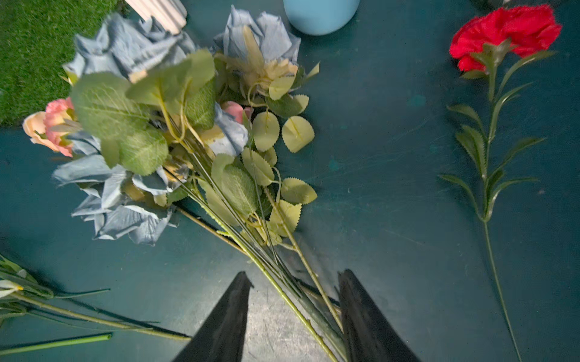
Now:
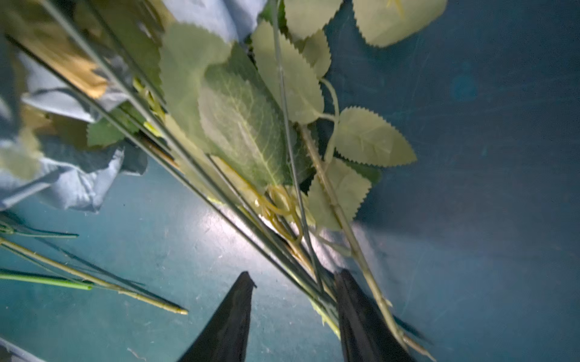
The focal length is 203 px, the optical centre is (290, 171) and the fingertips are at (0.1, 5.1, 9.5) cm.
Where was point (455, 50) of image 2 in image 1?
[326, 150]
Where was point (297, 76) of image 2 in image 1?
[260, 166]
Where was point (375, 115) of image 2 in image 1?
[299, 180]
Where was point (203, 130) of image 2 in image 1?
[219, 191]
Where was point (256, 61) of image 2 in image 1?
[243, 162]
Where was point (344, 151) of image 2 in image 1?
[286, 197]
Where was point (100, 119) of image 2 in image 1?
[173, 190]
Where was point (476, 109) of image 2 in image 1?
[340, 173]
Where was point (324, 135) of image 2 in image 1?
[275, 190]
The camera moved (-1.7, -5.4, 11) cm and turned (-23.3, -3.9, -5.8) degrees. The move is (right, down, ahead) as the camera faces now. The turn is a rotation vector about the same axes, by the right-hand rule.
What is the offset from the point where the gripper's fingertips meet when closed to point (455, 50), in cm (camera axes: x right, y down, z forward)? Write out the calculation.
In image 1: (326, 150)
Lens distortion: small
Corrected for the turn = (326, 150) rotated by (23.3, 3.9, 5.8) degrees = (353, 62)
Shift in x = 353 - 455 = -102 px
Pixels from centre = 353 - 290 = 63 px
Depth = (focal length × move right - pixels from centre × move ahead) / shift = (203 × (-1.7) - 63 × 11) / (-102) = (-345.1 - 693) / (-102) = -1038.1 / (-102) = 10.2 cm
Right of the camera ≈ 8.3 cm
Down from the camera ≈ -5.7 cm
Offset = (right, down, depth) - fingertips = (8.3, -5.7, 10.2) - (0.1, 5.1, 9.5) = (8.2, -10.8, 0.7) cm
Would the fingertips close on that exact spot? no
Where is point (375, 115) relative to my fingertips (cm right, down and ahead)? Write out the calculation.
In image 1: (299, 180)
Lens distortion: small
Corrected for the turn = (299, 180) rotated by (23.3, 3.9, 5.8) degrees = (318, 96)
Shift in x = 318 - 375 = -57 px
Pixels from centre = 318 - 290 = 28 px
Depth = (focal length × move right - pixels from centre × move ahead) / shift = (203 × (-1.7) - 28 × 11) / (-57) = (-345.1 - 308) / (-57) = -653.1 / (-57) = 11.5 cm
Right of the camera ≈ 4.8 cm
Down from the camera ≈ -2.9 cm
Offset = (right, down, depth) - fingertips = (4.8, -2.9, 11.5) - (0.1, 5.1, 9.5) = (4.7, -8.0, 2.0) cm
Would the fingertips close on that exact spot? no
